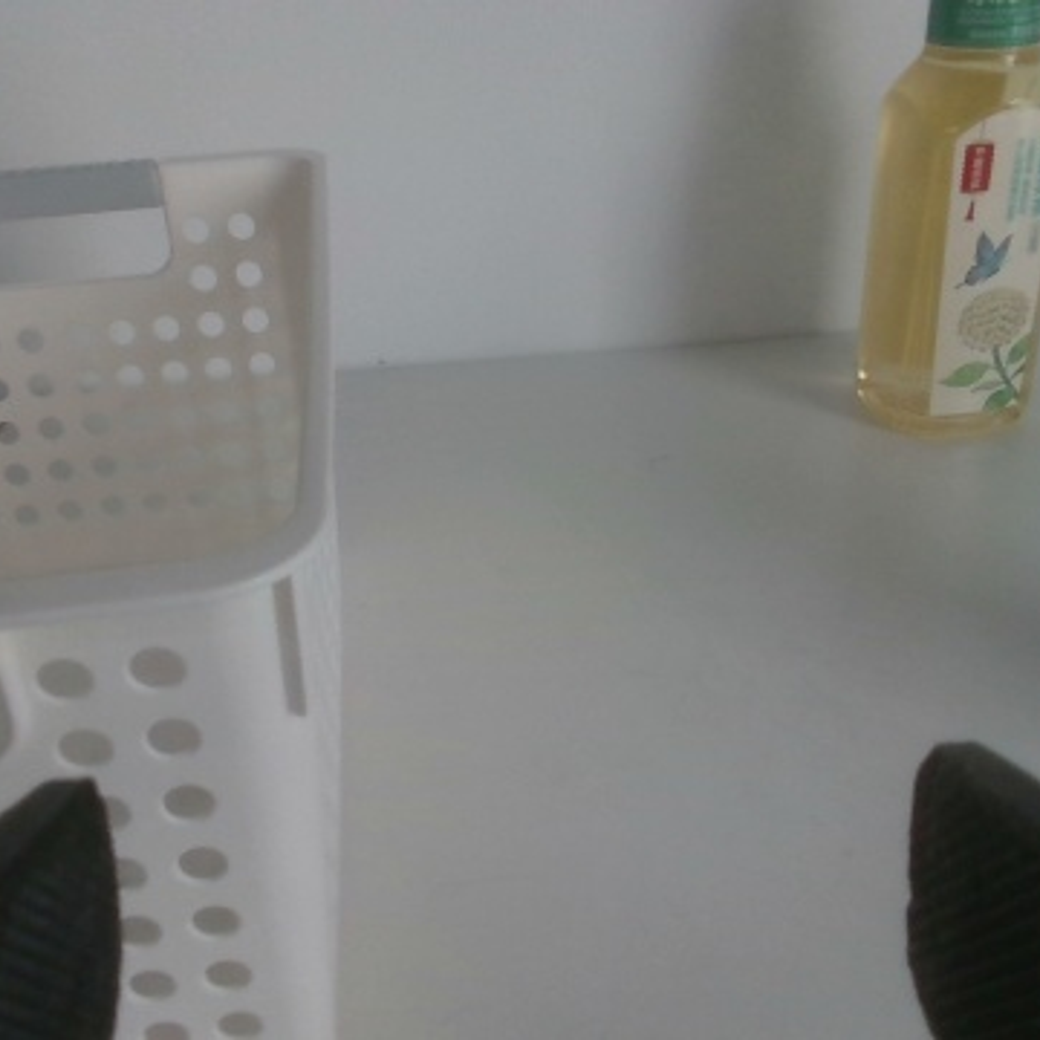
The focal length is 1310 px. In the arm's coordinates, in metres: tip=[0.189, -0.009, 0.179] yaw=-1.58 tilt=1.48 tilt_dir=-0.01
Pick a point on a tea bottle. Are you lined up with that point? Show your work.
Tea bottle: pixel (969, 235)
Going straight down, the gripper lands: below the picture
Offset right in the picture ≈ 0.176 m
Offset up in the picture ≈ 0.381 m
Picture right, in the arm's axes = (cos(yaw), sin(yaw)) = (cos(-1.58), sin(-1.58)) = (-0.009, -1.000)
Picture up, in the arm's axes = (-sin(yaw), cos(yaw)) = (1.000, -0.009)
Move = offset right · picture right + offset up · picture up = 0.176 · (-0.009, -1.000) + 0.381 · (1.000, -0.009) = (0.379, -0.179) m
Goal = tip + move = (0.189, -0.009) + (0.379, -0.179) = (0.568, -0.188) m
Distance to move = √(0.379² + (-0.179)²) = 0.419 m
Lined up (within 0.02 m)? 0.419 ≥ 0.02, so no
